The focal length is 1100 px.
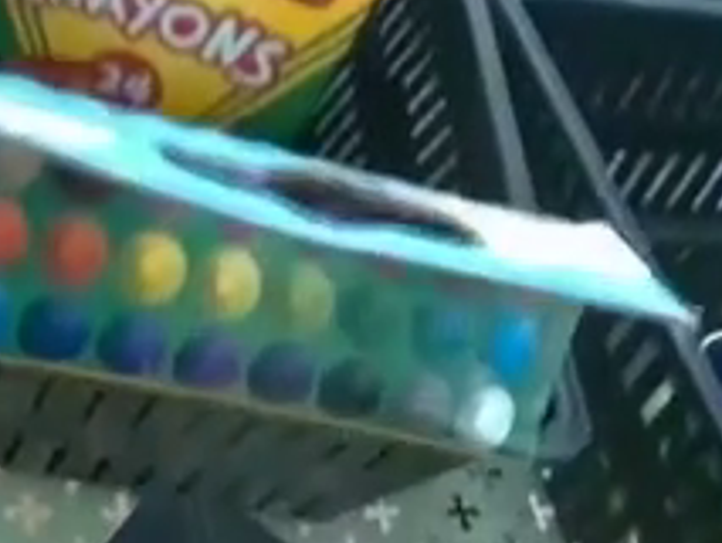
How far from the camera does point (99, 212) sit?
0.125 meters

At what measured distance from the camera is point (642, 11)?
232mm

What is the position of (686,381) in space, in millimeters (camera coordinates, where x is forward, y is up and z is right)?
(173, -16, 45)

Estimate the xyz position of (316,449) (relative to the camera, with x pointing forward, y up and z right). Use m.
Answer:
(0.150, -0.024, -0.006)

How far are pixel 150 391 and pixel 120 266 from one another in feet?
0.057

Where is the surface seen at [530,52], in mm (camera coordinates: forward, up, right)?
(207, 38, 28)

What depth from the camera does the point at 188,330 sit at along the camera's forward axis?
131 millimetres

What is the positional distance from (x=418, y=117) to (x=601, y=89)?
57 millimetres

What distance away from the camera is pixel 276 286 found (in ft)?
0.429

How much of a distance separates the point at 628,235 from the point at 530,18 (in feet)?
0.192

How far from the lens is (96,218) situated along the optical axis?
12.5cm

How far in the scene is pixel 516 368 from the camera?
0.458 feet

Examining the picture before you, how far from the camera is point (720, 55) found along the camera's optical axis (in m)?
0.248

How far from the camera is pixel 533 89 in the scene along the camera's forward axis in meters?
0.205

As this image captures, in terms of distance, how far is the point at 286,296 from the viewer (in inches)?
5.18
